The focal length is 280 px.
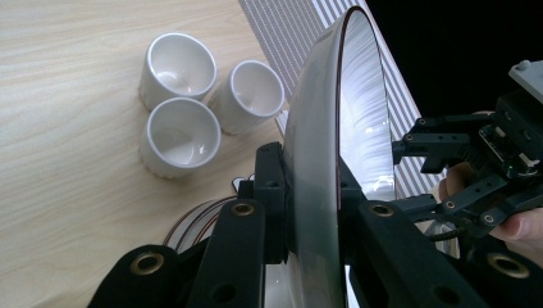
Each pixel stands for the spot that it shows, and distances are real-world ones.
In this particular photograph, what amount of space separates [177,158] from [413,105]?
48.1cm

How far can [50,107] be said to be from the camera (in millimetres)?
246

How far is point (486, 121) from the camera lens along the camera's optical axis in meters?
0.225

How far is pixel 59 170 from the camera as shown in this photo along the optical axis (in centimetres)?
23.9

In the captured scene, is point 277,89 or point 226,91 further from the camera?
point 277,89

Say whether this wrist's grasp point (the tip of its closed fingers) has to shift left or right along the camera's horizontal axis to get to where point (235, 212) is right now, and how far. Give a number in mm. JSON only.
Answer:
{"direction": "left", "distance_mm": 19}

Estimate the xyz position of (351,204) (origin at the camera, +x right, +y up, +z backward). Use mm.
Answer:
(24, -15, -81)

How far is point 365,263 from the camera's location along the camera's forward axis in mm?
71

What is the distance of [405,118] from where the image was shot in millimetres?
532

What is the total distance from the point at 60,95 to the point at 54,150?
52mm

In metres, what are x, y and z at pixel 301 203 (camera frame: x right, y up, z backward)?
(0.009, -0.014, -0.080)

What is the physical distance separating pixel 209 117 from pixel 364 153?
0.451 ft

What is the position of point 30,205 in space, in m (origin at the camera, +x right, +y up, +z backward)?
(-0.195, -0.042, -0.223)

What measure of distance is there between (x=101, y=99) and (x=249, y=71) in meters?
0.149

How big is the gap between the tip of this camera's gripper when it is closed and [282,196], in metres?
0.030

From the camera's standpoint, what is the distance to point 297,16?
1.458ft

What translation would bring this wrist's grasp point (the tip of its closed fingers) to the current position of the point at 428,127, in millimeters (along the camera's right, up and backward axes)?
(124, 30, -121)

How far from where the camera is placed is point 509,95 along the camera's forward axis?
197 millimetres

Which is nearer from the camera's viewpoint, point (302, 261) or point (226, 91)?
point (302, 261)

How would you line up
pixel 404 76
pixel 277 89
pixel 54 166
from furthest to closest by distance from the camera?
pixel 404 76 > pixel 277 89 > pixel 54 166

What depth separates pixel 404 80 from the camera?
1.919ft

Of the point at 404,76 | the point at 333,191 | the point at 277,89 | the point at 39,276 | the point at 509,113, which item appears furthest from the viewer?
the point at 404,76

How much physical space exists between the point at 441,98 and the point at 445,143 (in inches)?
18.55

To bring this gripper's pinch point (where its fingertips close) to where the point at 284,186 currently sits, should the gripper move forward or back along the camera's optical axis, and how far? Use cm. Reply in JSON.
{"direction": "back", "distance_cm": 2.6}

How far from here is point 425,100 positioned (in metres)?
0.610

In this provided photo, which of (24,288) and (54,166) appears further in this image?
(54,166)

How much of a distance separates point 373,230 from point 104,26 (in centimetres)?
33.2
